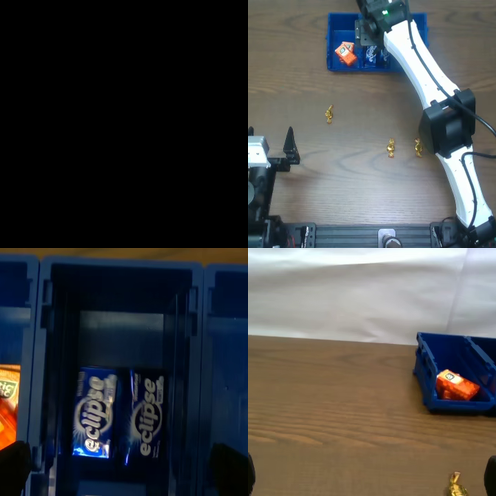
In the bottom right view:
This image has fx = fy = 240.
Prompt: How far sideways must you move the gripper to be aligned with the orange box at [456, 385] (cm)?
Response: Measured sideways from the fingers, the position of the orange box at [456, 385] is 13.0 cm right.

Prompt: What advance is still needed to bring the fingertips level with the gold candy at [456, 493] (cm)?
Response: In the gripper's forward direction, the gap from the tips to the gold candy at [456, 493] measures 11.6 cm.

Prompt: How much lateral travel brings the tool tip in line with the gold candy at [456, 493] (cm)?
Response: Taken left-right from the claw, the gold candy at [456, 493] is located 9.4 cm right.

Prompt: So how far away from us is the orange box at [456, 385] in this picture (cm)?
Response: As far as I can tell, the orange box at [456, 385] is 38.3 cm from the camera.

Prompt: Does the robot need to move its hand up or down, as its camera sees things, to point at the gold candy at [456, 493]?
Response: Judging by the wrist camera, the tool tip reaches alignment with the gold candy at [456, 493] by moving down.

